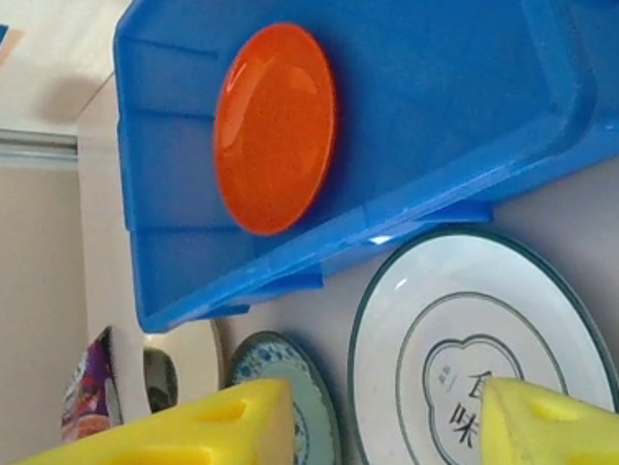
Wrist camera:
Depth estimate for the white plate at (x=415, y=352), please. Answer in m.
around 0.375 m
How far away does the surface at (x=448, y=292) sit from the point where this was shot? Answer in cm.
around 35.3 cm
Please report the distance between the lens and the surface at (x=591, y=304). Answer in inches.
around 11.3 in
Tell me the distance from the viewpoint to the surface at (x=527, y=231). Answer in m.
around 0.316 m
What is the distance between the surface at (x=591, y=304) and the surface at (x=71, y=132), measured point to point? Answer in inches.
around 32.8 in
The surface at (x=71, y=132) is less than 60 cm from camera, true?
no
